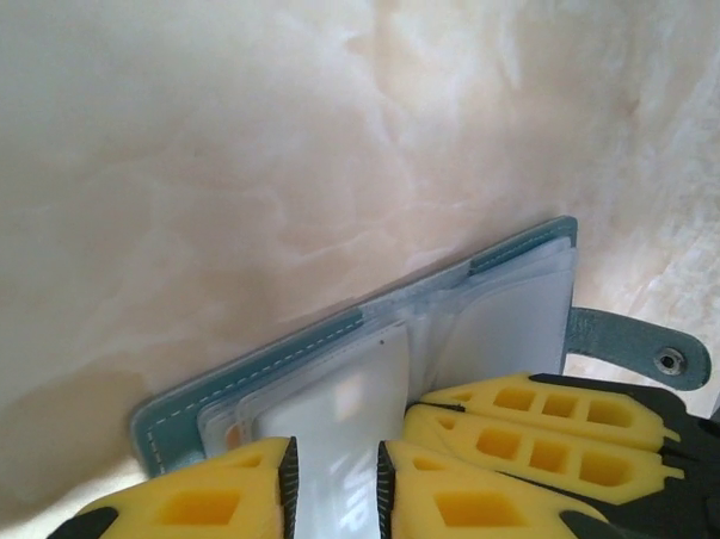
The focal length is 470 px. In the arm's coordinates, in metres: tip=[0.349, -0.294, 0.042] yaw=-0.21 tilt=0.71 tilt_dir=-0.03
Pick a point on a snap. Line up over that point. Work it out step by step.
Snap: at (671, 360)
Going straight down, the gripper lands at: (289, 421)
Offset right in the image ≈ 0.135 m
Offset up in the image ≈ -0.015 m, ignoring height (the point only appears above the landing spot because of the viewpoint)
Image right, in the arm's axes = (cos(yaw), sin(yaw)) = (cos(-0.21), sin(-0.21)) = (0.978, -0.208)
Image up, in the arm's axes = (-sin(yaw), cos(yaw)) = (0.208, 0.978)
Move = offset right · image right + offset up · image up = 0.135 · (0.978, -0.208) + (-0.015) · (0.208, 0.978) = (0.129, -0.043) m
Goal = tip + move = (0.349, -0.294) + (0.129, -0.043) = (0.478, -0.337) m
Length of the move = √(0.129² + (-0.043)²) = 0.136 m
Lined up before the move (within 0.02 m)? 0.136 ≥ 0.02, so no
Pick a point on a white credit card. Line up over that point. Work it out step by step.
White credit card: at (343, 400)
Going straight down, the gripper lands at: (289, 421)
Offset right in the image ≈ 0.016 m
Offset up in the image ≈ -0.001 m
Image right, in the arm's axes = (cos(yaw), sin(yaw)) = (cos(-0.21), sin(-0.21)) = (0.978, -0.208)
Image up, in the arm's axes = (-sin(yaw), cos(yaw)) = (0.208, 0.978)
Move = offset right · image right + offset up · image up = 0.016 · (0.978, -0.208) + (-0.001) · (0.208, 0.978) = (0.015, -0.004) m
Goal = tip + move = (0.349, -0.294) + (0.015, -0.004) = (0.364, -0.298) m
Length of the move = √(0.015² + (-0.004)²) = 0.016 m
Lined up before the move (within 0.02 m)? 0.016 < 0.02, so yes
